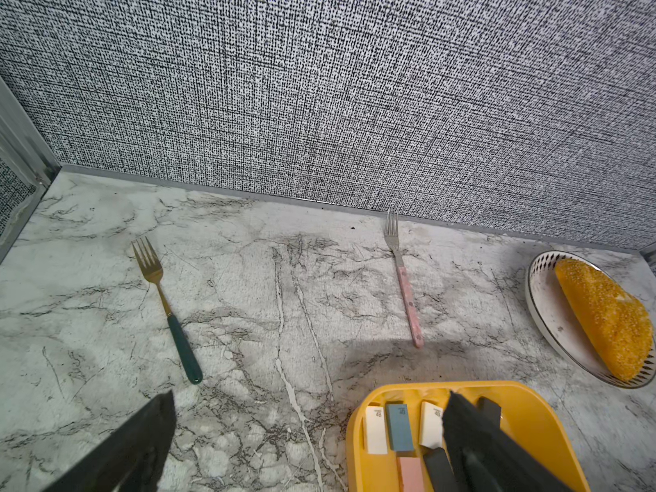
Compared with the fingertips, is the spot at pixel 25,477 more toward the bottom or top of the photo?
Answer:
bottom
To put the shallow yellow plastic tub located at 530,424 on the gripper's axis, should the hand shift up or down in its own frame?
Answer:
down
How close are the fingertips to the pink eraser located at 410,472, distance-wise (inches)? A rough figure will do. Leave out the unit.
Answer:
11
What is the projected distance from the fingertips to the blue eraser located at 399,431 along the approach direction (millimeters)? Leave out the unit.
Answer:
125
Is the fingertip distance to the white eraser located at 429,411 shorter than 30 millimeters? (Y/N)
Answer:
N
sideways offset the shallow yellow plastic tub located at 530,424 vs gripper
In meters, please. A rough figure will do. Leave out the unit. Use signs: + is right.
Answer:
0.26
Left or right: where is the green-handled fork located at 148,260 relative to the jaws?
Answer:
left
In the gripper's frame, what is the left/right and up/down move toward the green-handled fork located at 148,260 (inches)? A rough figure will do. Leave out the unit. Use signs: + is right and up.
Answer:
[-8, -3]
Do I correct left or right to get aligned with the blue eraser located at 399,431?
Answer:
right
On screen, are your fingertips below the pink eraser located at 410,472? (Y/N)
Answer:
N
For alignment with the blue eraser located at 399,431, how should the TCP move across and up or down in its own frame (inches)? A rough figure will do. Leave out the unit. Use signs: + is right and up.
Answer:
[4, -9]
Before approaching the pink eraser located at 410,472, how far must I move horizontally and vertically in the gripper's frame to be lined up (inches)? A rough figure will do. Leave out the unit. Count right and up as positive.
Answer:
[5, -10]
